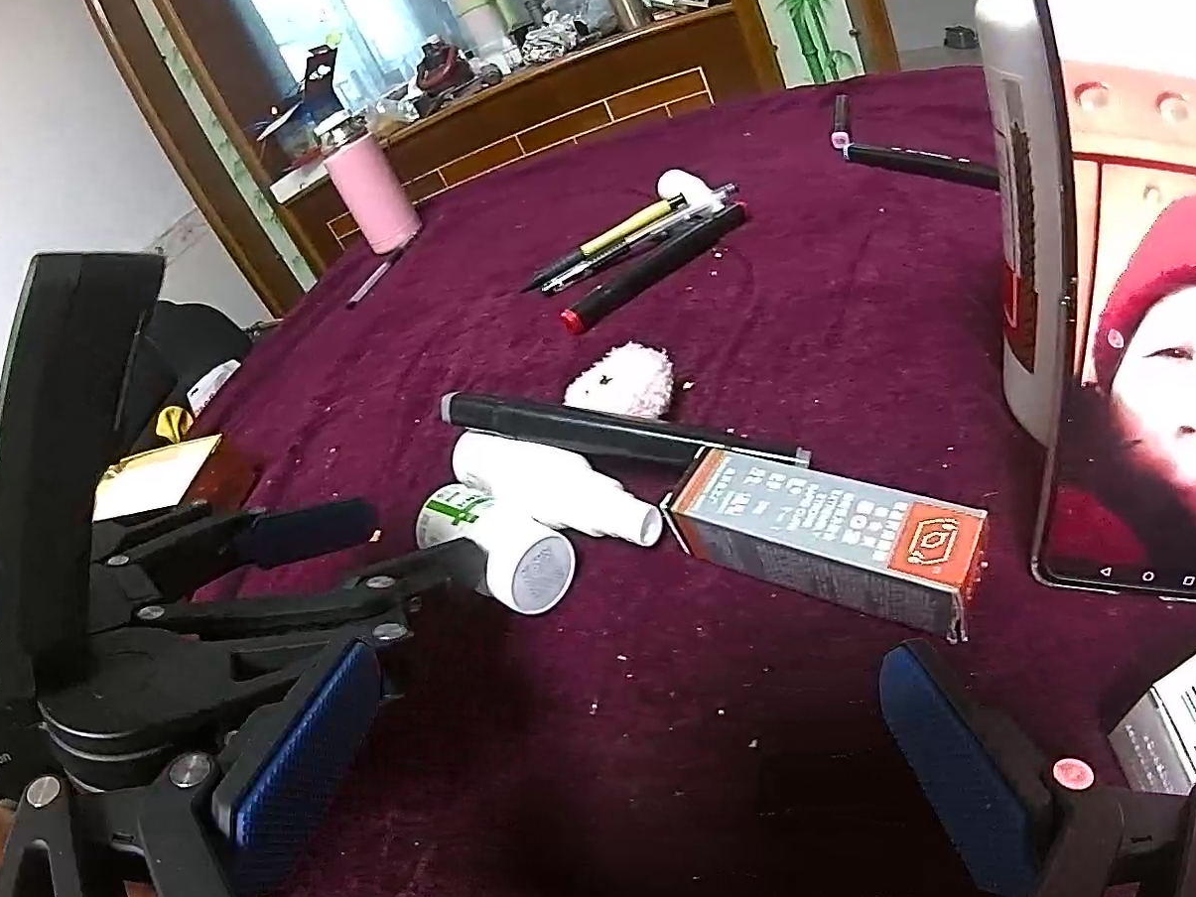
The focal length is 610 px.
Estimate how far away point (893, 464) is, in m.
0.199
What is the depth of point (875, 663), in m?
0.154
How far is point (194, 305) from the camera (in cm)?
131.6
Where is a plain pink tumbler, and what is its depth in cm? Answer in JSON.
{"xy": [375, 198], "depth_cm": 60.9}
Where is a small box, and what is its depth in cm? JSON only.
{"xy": [871, 548], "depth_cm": 15.0}
